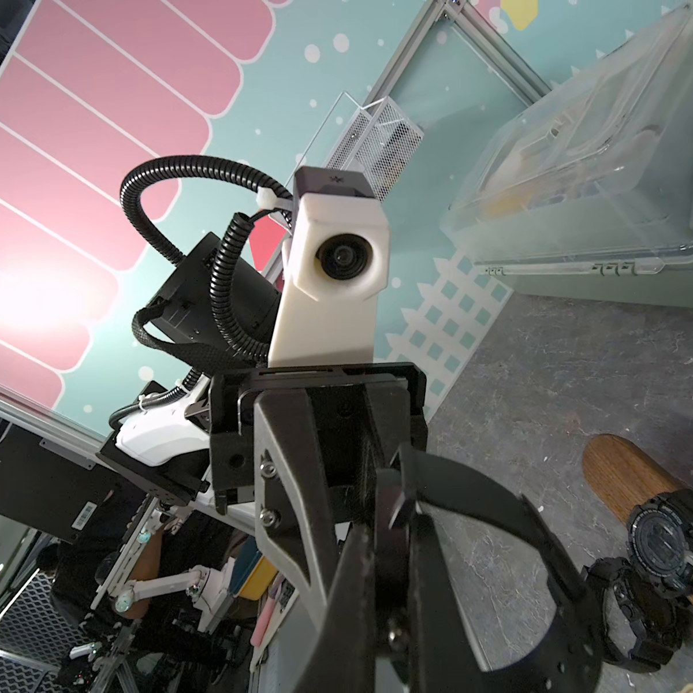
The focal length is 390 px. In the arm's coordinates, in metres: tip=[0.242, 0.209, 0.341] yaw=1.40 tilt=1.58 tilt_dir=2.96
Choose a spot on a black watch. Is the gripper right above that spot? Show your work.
Black watch: pixel (675, 525)
Going straight down, the gripper lands at: (580, 668)
Error right in the image ≈ 0.016 m
Error up in the image ≈ 0.114 m
Image right, in the arm's axes = (cos(yaw), sin(yaw)) = (cos(1.40), sin(1.40)) = (0.170, 0.985)
Image up, in the arm's axes = (-sin(yaw), cos(yaw)) = (-0.985, 0.170)
Move = error right × image right + error up × image up = 0.016 × (0.170, 0.985) + 0.114 × (-0.985, 0.170) = (-0.110, 0.035) m
Goal = tip + move = (0.242, 0.209) + (-0.110, 0.035) = (0.132, 0.244) m
Distance to move = √((-0.110)² + 0.035²) = 0.115 m
Lined up (within 0.02 m)? 0.115 ≥ 0.02, so no
